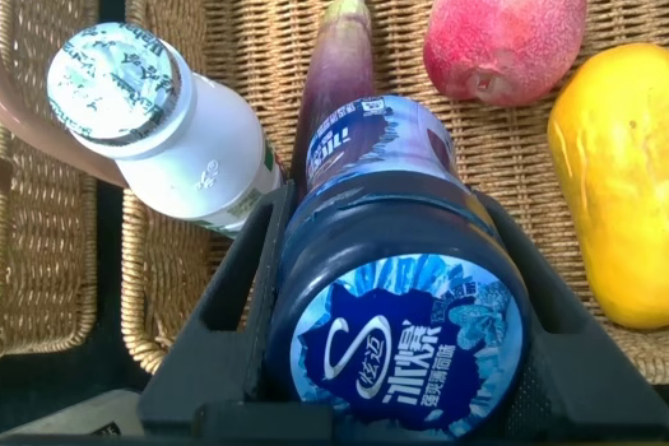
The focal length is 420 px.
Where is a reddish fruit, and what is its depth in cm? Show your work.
Pixel: (500, 38)
Opposite edges: (423, 47), (580, 47)
Span in pixels = 580 - 423 = 157 px
Actual span ≈ 6.6 cm
Depth = focal length × actual span / span in pixels = 420 × 6.6 / 157 = 17.7 cm
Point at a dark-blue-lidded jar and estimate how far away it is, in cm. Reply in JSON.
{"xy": [400, 305], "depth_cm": 6.9}
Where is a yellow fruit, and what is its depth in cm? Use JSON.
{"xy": [647, 179], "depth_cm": 15.9}
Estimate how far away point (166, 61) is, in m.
0.10
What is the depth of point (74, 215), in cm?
24.7
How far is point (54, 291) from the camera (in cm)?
23.1
